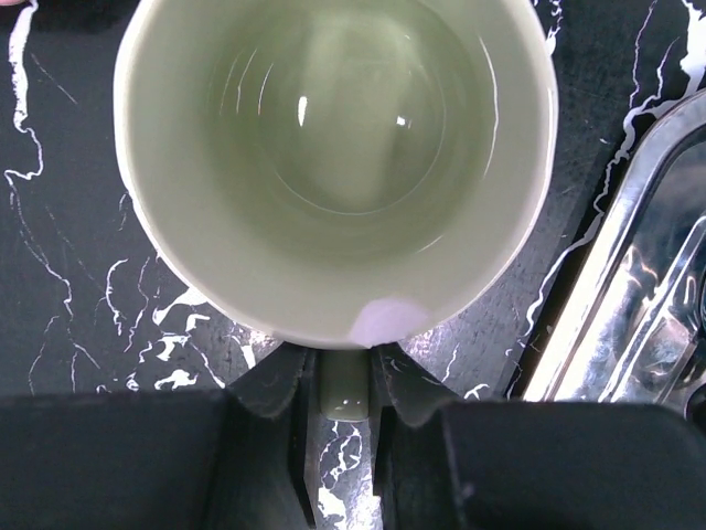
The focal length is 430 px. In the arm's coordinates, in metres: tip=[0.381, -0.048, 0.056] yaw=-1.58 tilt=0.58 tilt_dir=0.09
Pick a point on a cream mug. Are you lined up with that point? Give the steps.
Cream mug: at (334, 162)
Where the gripper would land: (349, 324)
Error right in the image ≈ -0.007 m
Error up in the image ≈ 0.054 m
Image right, in the arm's axes = (cos(yaw), sin(yaw)) = (cos(-1.58), sin(-1.58)) = (-0.009, -1.000)
Image up, in the arm's axes = (-sin(yaw), cos(yaw)) = (1.000, -0.009)
Move = error right × image right + error up × image up = -0.007 × (-0.009, -1.000) + 0.054 × (1.000, -0.009) = (0.054, 0.007) m
Goal = tip + move = (0.381, -0.048) + (0.054, 0.007) = (0.435, -0.041) m
Distance to move = √(0.054² + 0.007²) = 0.054 m
Lined up (within 0.02 m)? 0.054 ≥ 0.02, so no
